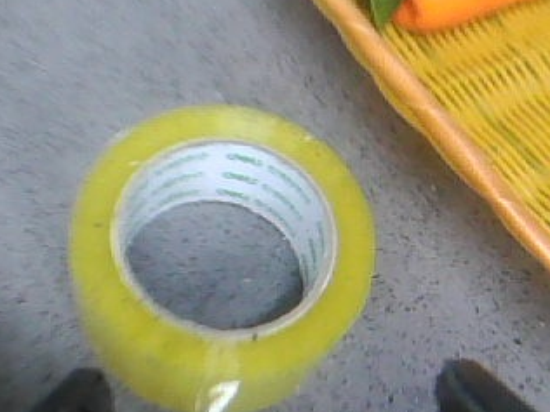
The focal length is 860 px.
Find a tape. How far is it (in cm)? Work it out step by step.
Pixel: (242, 157)
Edge pixels: (128, 387), (300, 129)
Size in the image = sqrt((300 - 128)^2 + (387 - 129)^2) = 310 px
Real size: about 11.6 cm
Depth = focal length * real size / size in the image = 860 * 11.6 / 310 = 32.2 cm
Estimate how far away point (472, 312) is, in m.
0.364
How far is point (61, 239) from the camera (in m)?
0.349
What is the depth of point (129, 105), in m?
0.383
